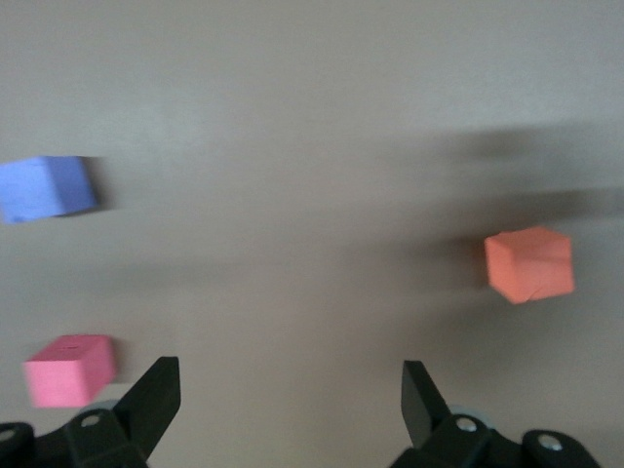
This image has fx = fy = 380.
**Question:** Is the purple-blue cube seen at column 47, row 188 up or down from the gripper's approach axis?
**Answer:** For pointing at the purple-blue cube seen at column 47, row 188, the required vertical shift in the gripper's frame is up.

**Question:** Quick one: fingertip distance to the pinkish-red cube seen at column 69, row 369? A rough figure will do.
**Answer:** approx 378 mm

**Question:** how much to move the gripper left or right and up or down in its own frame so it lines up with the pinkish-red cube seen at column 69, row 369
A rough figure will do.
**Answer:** To line the gripper up with the pinkish-red cube seen at column 69, row 369 in its own frame, it should move 265 mm left and 107 mm down.

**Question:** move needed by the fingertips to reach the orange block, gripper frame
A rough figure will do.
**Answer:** I'd say 229 mm right, 16 mm up and 221 mm forward.

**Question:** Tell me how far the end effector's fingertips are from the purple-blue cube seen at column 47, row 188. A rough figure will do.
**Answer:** I estimate 350 mm.

